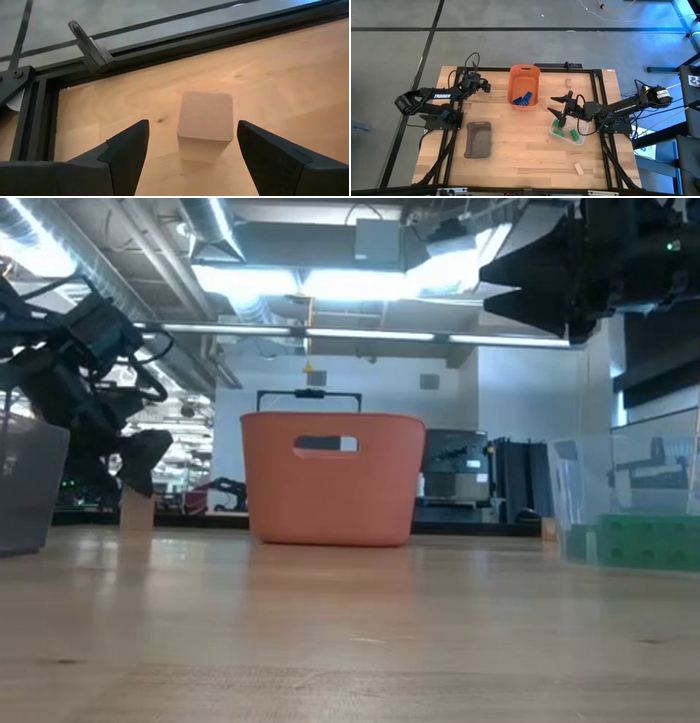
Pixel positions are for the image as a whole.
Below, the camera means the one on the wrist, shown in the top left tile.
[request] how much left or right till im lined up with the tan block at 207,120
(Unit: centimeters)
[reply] 0.7 centimeters right.
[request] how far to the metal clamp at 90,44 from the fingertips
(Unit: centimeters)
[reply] 14.1 centimeters.
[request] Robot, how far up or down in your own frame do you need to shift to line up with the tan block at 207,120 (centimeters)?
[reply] 1.0 centimeters up.
